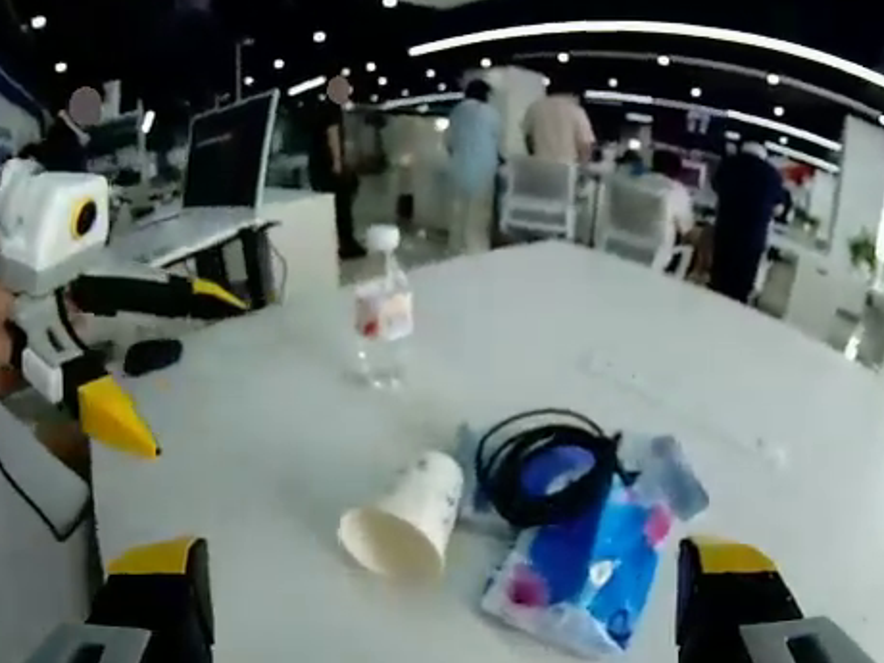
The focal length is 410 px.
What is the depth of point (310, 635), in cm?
20.8
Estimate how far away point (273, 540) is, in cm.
26.9
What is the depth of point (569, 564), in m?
0.22
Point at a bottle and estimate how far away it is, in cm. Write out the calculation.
Location: (383, 298)
Edge pixels: (356, 306), (412, 306)
Apparent size = 412 - 356 = 56 px
Real size ≈ 5.7 cm
Depth = focal length × real size / apparent size = 410 × 5.7 / 56 = 41.7 cm
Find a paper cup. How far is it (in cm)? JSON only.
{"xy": [396, 537], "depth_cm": 24.0}
